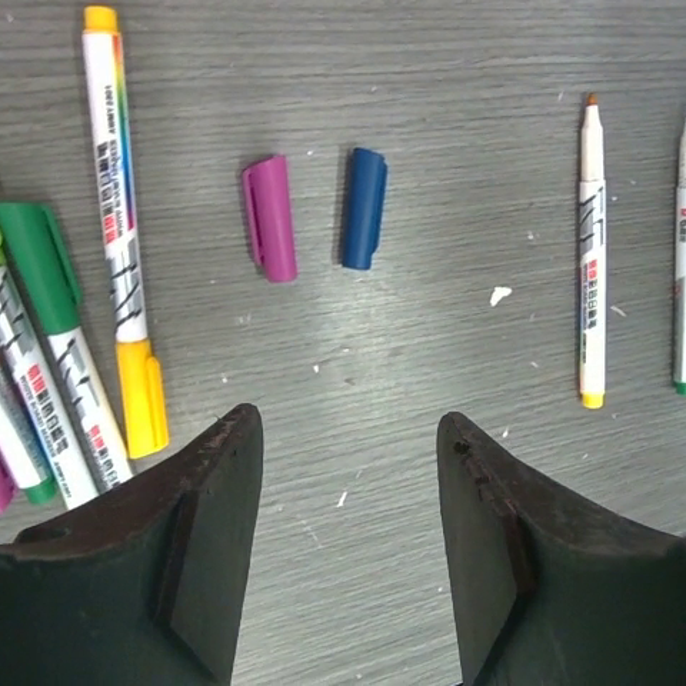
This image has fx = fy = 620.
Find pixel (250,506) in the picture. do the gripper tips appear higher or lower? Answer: higher
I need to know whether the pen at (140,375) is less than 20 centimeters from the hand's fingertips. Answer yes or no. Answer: yes
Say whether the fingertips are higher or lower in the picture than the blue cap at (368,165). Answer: lower
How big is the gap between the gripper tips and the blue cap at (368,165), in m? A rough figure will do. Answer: 0.10 meters
